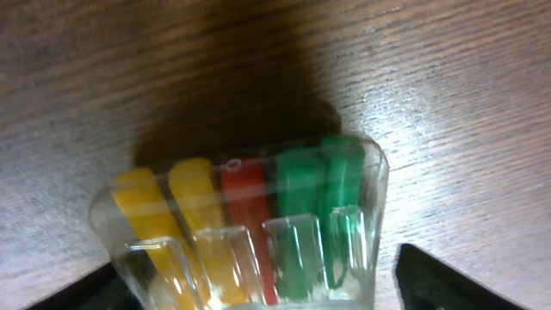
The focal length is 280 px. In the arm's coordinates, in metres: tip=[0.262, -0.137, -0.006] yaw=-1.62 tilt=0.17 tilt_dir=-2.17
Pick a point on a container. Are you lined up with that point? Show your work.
Container: at (242, 229)
Where the gripper would land: (270, 242)
Offset right in the picture ≈ -0.008 m
Offset up in the picture ≈ 0.030 m
Picture right, in the arm's axes = (cos(yaw), sin(yaw)) = (cos(-1.62), sin(-1.62)) = (-0.049, -0.999)
Picture up, in the arm's axes = (-sin(yaw), cos(yaw)) = (0.999, -0.049)
Move = offset right · picture right + offset up · picture up = -0.008 · (-0.049, -0.999) + 0.030 · (0.999, -0.049) = (0.030, 0.007) m
Goal = tip + move = (0.262, -0.137) + (0.030, 0.007) = (0.292, -0.130) m
Length of the move = √(0.030² + 0.007²) = 0.031 m
Lined up (within 0.02 m)? 0.031 ≥ 0.02, so no
